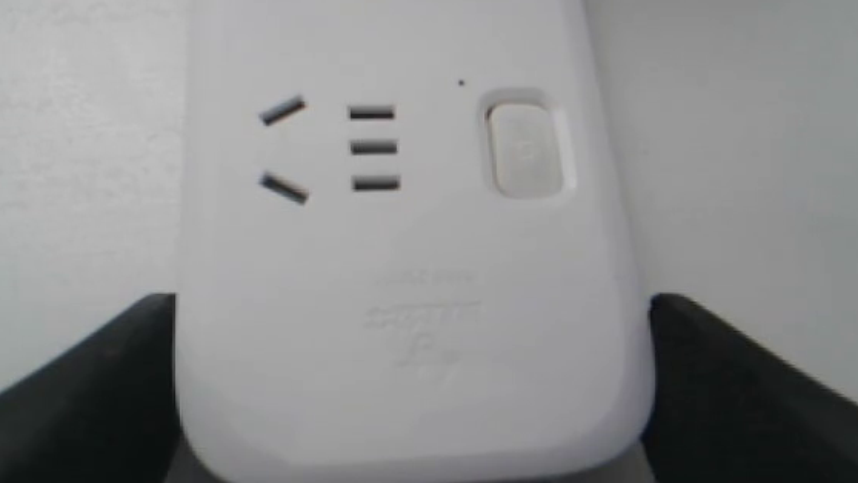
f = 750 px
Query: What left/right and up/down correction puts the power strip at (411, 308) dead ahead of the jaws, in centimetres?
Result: Move 0.2 cm to the left and 1.3 cm up.
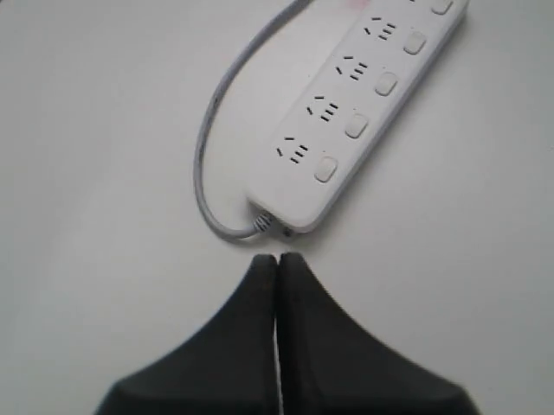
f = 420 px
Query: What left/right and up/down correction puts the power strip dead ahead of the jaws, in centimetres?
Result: Move 4.7 cm to the right and 0.4 cm up.
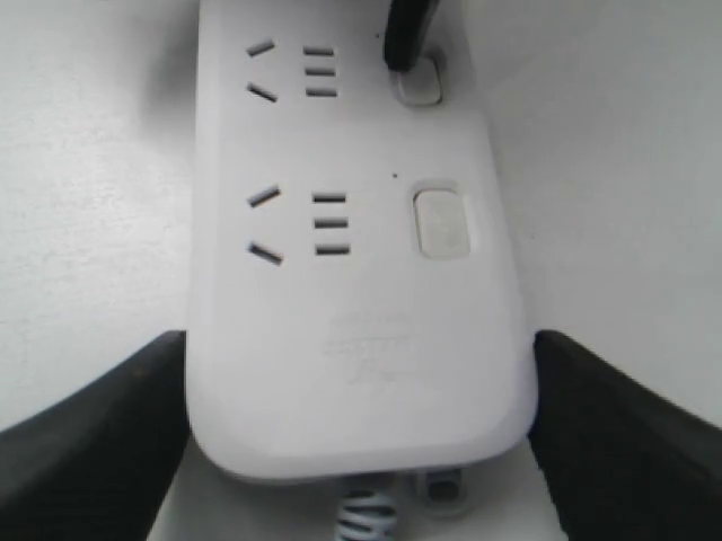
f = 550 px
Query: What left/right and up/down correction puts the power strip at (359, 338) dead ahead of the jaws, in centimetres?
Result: Move 0.2 cm to the left and 1.3 cm up.
